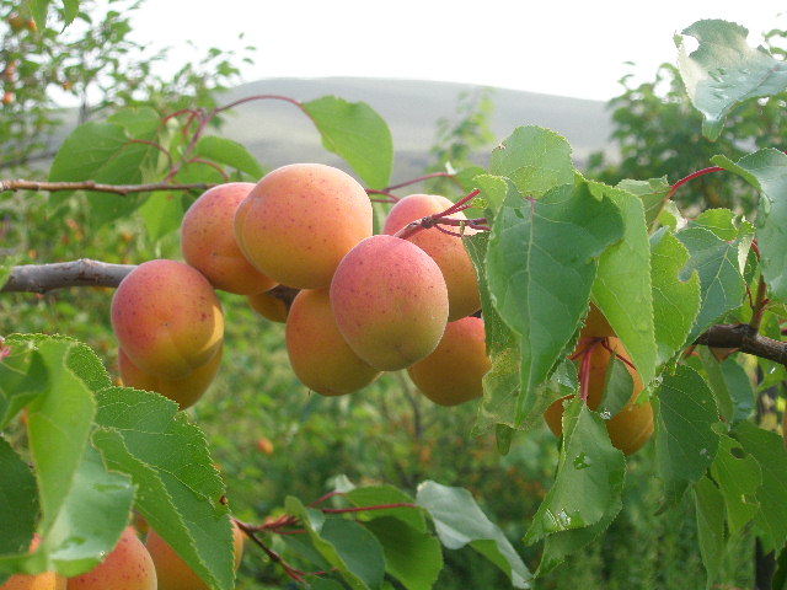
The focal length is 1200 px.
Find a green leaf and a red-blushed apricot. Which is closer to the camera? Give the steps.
Green leaf: pixel (546, 274), depth ≈ 35.1 cm
Red-blushed apricot: pixel (303, 223), depth ≈ 45.4 cm
Comparison: 35.1 < 45.4
Answer: green leaf
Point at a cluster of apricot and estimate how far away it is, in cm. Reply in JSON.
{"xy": [326, 282], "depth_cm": 46.4}
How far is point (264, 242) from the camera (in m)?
0.458
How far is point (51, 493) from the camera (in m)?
0.291
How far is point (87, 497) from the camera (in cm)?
30.2
